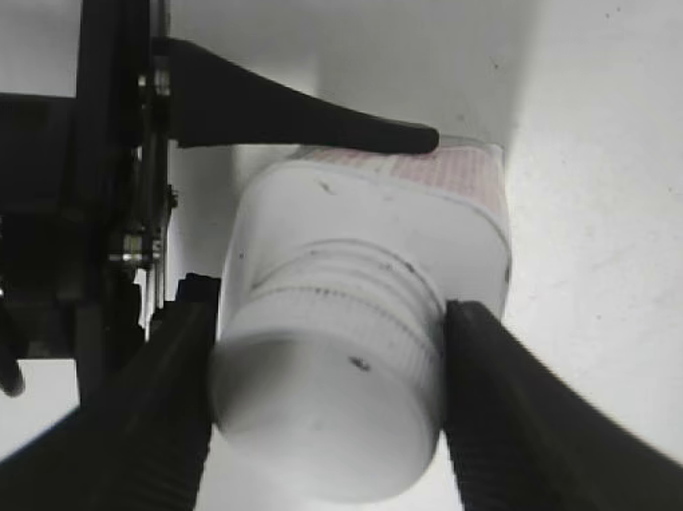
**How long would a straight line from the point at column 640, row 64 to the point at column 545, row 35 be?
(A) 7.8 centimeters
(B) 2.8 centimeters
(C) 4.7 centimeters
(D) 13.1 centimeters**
(B) 2.8 centimeters

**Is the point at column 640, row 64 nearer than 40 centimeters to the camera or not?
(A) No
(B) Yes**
(B) Yes

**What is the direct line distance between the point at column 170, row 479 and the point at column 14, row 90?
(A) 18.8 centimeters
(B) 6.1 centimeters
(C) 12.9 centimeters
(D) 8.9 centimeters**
(A) 18.8 centimeters

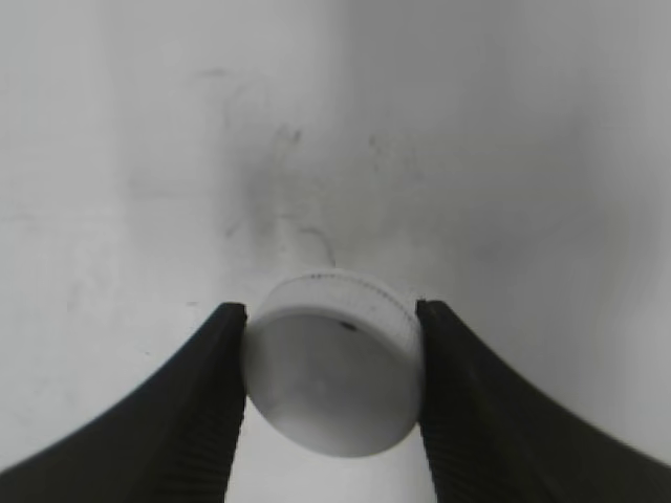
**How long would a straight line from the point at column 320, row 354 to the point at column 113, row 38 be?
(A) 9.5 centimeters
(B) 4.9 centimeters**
(A) 9.5 centimeters

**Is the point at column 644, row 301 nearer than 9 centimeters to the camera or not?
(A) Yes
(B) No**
(B) No

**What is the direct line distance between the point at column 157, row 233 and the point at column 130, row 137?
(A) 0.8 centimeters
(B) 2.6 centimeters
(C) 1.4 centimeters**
(B) 2.6 centimeters

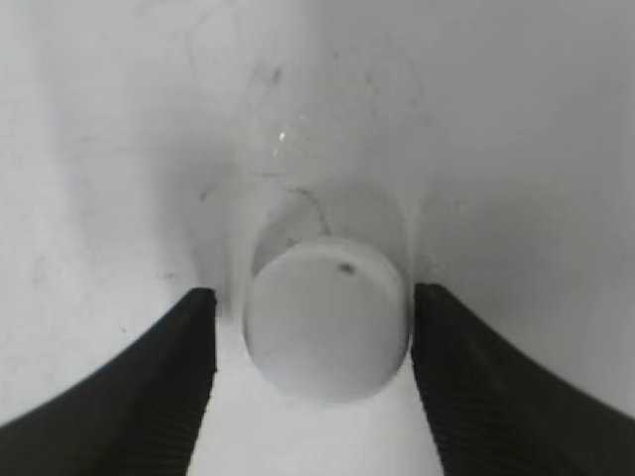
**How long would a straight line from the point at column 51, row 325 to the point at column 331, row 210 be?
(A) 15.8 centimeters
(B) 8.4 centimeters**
(B) 8.4 centimeters

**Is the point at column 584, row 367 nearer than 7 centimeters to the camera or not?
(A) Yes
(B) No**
(B) No

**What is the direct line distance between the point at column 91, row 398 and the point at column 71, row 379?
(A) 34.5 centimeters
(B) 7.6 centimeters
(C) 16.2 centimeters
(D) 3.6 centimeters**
(B) 7.6 centimeters

